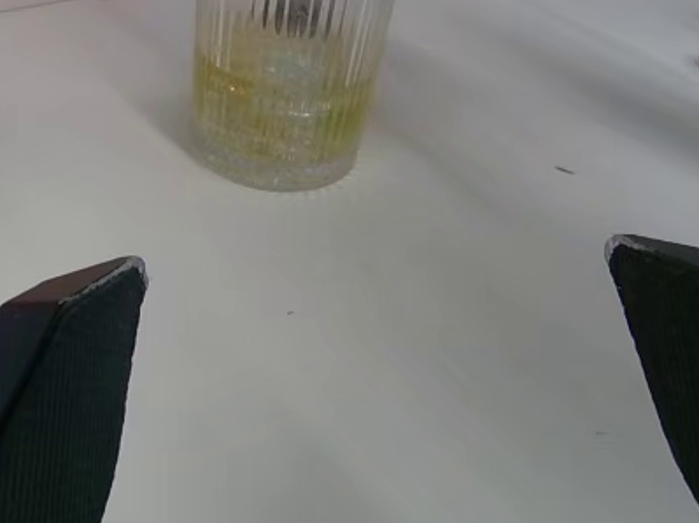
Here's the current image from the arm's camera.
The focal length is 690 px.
Which is at less depth: the point at <282, 35> or the point at <589, 147>?
[a] the point at <589, 147>
[b] the point at <282, 35>
Answer: b
How much distance lies between the point at <656, 224> and the point at <465, 289>, point to point?
[a] 98 mm
[b] 57 mm
[c] 20 mm
[d] 34 mm
Answer: a
Tell me the distance from the viewpoint to the point at <403, 480>.
[a] 76 mm
[b] 270 mm
[c] 177 mm
[d] 116 mm
Answer: c
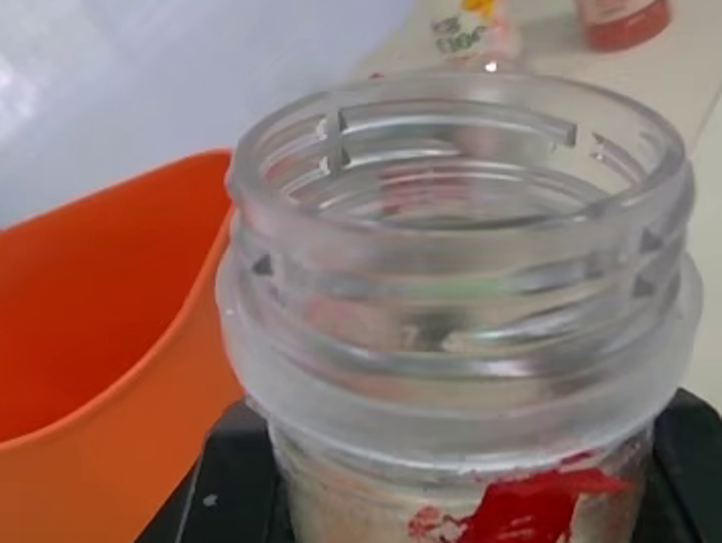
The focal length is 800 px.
How much distance lies between the point at <582, 521> and the point at <448, 476>, point to point?
[a] 13 mm
[b] 25 mm
Answer: a
Tell me the distance from the viewpoint to the point at <582, 521>.
[a] 38 mm
[b] 62 mm
Answer: b
